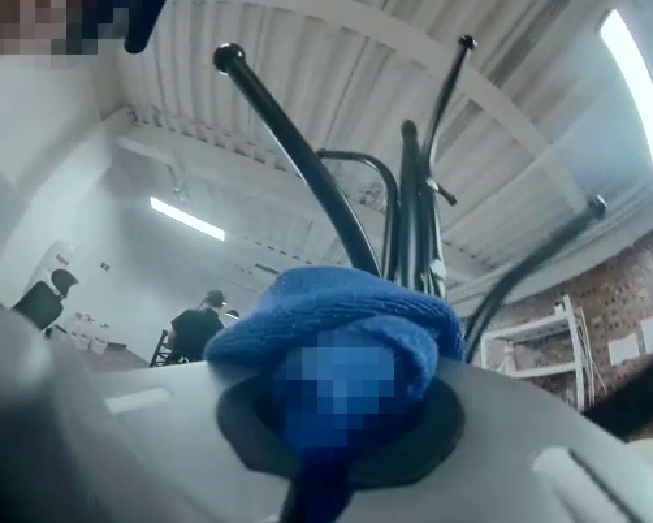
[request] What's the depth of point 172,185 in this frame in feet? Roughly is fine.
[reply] 8 ft
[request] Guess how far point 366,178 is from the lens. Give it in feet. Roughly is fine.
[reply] 6 ft
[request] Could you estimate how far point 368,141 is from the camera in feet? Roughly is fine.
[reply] 5 ft
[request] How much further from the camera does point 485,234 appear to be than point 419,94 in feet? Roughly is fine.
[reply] 3 ft
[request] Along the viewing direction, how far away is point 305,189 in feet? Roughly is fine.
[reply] 7 ft
